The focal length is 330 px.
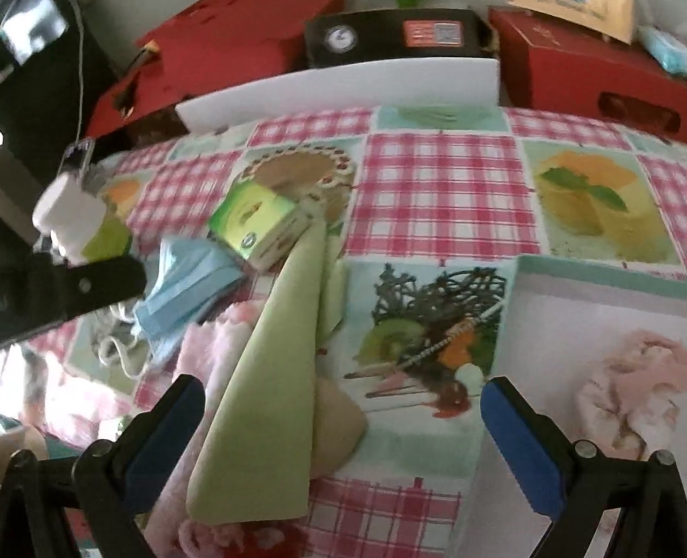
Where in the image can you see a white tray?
[577, 299]

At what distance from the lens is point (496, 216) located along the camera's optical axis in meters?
0.190

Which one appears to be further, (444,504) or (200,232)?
(200,232)

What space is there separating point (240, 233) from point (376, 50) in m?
0.235

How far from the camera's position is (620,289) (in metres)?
0.129

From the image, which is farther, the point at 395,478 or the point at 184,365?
the point at 184,365

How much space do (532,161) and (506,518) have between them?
0.227 meters

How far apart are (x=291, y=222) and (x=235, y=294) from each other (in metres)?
0.059

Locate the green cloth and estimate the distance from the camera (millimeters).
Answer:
(269, 396), 130 millimeters

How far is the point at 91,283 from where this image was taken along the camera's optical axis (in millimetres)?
91

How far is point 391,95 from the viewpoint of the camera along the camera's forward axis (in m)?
0.303

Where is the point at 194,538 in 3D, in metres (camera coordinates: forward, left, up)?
(0.093, 0.060, -0.105)

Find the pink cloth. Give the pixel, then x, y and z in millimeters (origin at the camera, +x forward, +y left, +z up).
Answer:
[215, 348], at (159, 65, -36)

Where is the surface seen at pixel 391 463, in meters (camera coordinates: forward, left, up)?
(0.132, -0.022, -0.083)

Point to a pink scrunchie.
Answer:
(637, 396)

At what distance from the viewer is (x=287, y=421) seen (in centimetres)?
12.6

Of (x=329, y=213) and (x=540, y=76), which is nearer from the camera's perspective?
(x=329, y=213)

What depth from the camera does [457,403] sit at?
0.141m

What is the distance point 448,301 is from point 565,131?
0.198 meters

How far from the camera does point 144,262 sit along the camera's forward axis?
25.2cm

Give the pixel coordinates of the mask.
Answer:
(188, 283)

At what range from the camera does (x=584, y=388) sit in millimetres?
112
